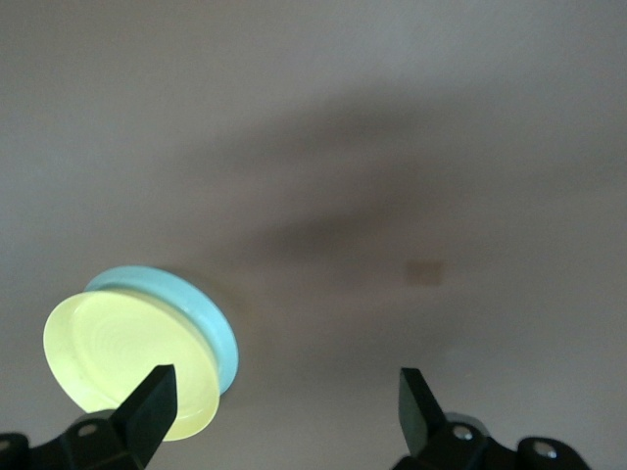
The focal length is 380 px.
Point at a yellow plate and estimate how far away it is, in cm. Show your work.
Position in the image: (105, 337)
Edge pixels: (45, 328), (219, 390)
Size in the image = sqrt((219 - 45)^2 + (390 - 328)^2) = 185 px
Actual size ≈ 17.5 cm
Distance from the camera = focal length * actual size / size in the image = 380 * 17.5 / 185 = 35.9 cm
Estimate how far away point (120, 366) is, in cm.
38.5
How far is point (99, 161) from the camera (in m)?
0.334
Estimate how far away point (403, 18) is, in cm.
25.2
